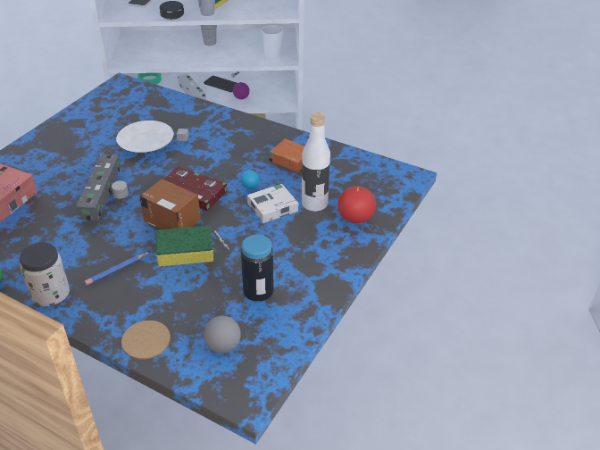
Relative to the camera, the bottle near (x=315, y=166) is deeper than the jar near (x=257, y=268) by 0.6 feet.
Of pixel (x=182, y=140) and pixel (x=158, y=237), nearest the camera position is pixel (x=158, y=237).
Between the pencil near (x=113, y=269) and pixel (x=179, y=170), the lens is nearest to the pencil near (x=113, y=269).
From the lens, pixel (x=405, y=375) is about 6.5 feet away.
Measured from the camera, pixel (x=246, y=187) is 5.3 feet away.
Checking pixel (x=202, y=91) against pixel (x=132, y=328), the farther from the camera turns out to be pixel (x=202, y=91).
